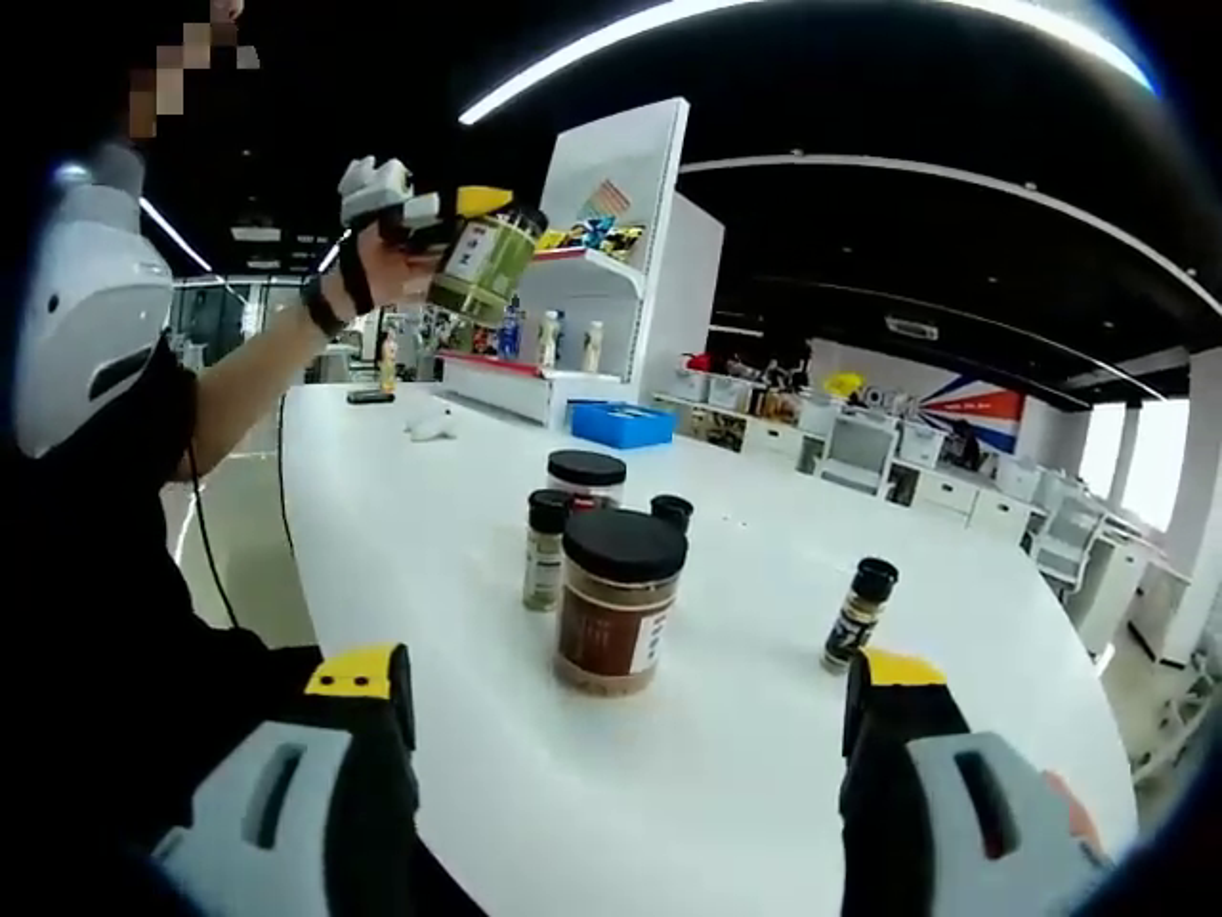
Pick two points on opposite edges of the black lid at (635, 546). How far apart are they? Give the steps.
Actual size ≈ 7.9 cm
Edges: (566, 546), (686, 546)
Size in pixels = 686 − 566 = 120 px
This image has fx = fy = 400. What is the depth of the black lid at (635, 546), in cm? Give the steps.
Distance = focal length × actual size / size in pixels = 400 × 7.9 / 120 = 26.3 cm
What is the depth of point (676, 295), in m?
3.216
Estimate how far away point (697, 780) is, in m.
0.194
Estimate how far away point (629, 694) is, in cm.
26.7
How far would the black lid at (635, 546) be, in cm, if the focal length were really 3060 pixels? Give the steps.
Distance = focal length × actual size / size in pixels = 3060 × 7.9 / 120 = 201.4 cm
